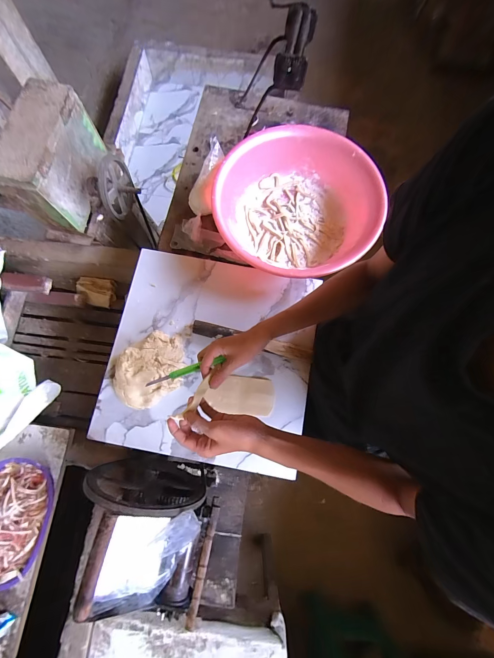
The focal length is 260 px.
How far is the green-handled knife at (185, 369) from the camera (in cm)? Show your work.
Edge pixels: (146, 384), (225, 359)
Actual size across the line of sight ≈ 15.7 cm
Size in the image = √((225 − 146)² + (384 − 359)²) = 83 px
Distance = focal length × actual size ÷ size in the image = 260 × 15.7 ÷ 83 = 49.2 cm
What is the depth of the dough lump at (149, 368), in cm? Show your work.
Edge pixels: (149, 333), (149, 408)
Actual size across the line of sight ≈ 18.0 cm
Size in the image = 408 − 333 = 75 px
Distance = focal length × actual size ÷ size in the image = 260 × 18.0 ÷ 75 = 62.4 cm
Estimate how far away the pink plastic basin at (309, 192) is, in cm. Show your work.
Edge pixels: (210, 201), (387, 201)
Actual size across the line of sight ≈ 46.8 cm
Size in the image = 387 − 210 = 177 px
Distance = focal length × actual size ÷ size in the image = 260 × 46.8 ÷ 177 = 68.7 cm
